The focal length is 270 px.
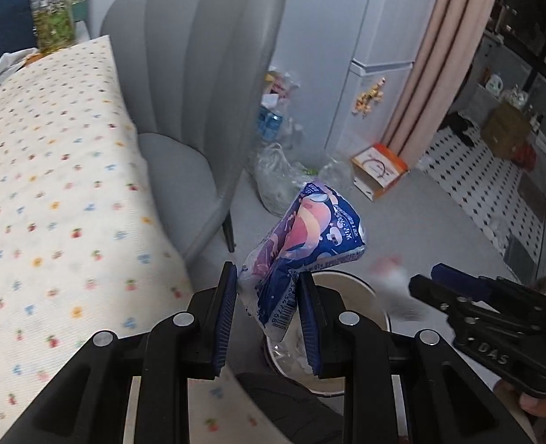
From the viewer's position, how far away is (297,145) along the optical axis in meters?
1.118

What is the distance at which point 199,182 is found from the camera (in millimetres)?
567

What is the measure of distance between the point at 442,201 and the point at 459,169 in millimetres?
463

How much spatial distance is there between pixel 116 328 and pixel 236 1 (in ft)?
1.682

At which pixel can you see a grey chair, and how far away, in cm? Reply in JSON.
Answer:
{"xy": [194, 65], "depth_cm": 48.9}

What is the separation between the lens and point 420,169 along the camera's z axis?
1.409m

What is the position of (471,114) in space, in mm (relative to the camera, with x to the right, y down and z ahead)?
(2024, -1024, 2019)

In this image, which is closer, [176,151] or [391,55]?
[176,151]

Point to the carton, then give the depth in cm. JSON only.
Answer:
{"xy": [392, 284], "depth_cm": 21.9}

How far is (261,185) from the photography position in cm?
101.0

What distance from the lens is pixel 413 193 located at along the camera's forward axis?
50.48 inches

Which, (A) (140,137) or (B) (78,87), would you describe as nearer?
(B) (78,87)

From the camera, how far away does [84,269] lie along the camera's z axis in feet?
0.439

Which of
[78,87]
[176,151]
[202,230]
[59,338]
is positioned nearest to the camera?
[59,338]

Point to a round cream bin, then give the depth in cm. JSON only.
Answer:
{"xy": [357, 289], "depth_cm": 51.9}

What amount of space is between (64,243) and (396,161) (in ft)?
4.488

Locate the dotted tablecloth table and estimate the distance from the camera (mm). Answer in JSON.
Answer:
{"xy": [45, 192], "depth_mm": 157}

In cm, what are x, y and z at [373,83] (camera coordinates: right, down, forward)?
(37.2, -49.6, 84.5)

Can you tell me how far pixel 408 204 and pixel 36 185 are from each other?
4.545 ft

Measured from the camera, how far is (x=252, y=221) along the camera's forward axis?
1.059m

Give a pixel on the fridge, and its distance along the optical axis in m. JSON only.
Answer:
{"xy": [352, 8], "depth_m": 0.627}

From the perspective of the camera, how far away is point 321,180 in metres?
0.943
